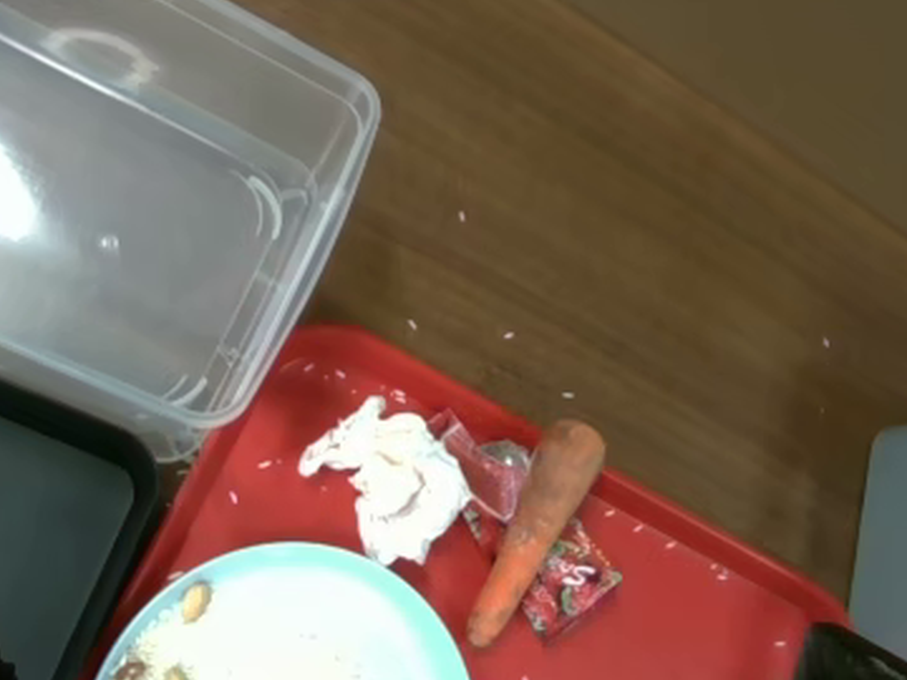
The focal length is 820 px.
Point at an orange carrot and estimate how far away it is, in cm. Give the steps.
Location: (570, 449)
Edges: (476, 642), (585, 424)
Size in pixels = √((585 − 476)² + (642 − 424)²) = 244 px
Actual size ≈ 12.7 cm
Depth = focal length × actual size ÷ size in pixels = 820 × 12.7 ÷ 244 = 42.7 cm
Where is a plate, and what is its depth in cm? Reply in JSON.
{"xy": [341, 593], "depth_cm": 40.8}
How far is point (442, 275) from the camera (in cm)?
49.0
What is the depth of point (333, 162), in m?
0.404
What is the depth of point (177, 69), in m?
0.426
